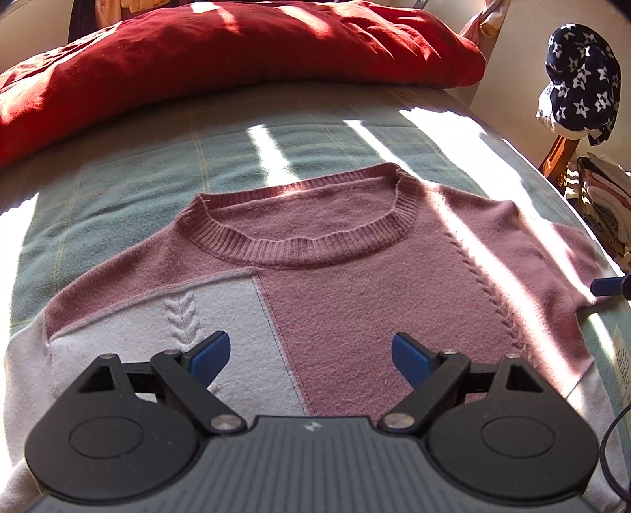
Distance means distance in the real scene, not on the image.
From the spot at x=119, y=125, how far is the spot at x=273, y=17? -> 12.2 in.
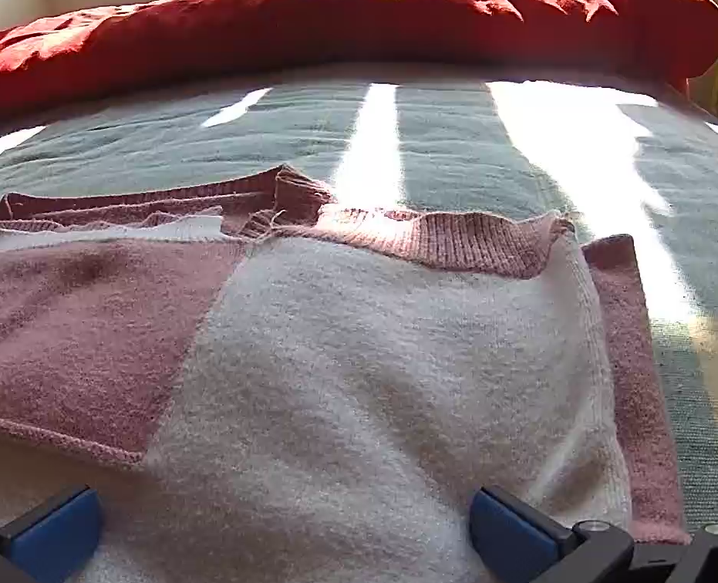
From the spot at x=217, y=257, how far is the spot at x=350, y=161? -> 7.2 in.
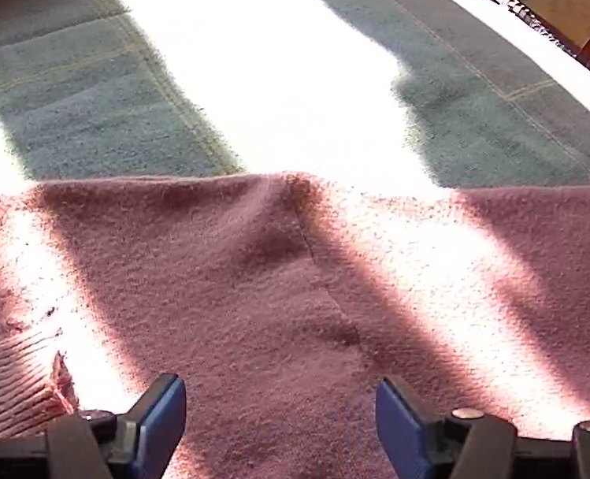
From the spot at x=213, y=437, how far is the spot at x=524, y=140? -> 9.9 in.
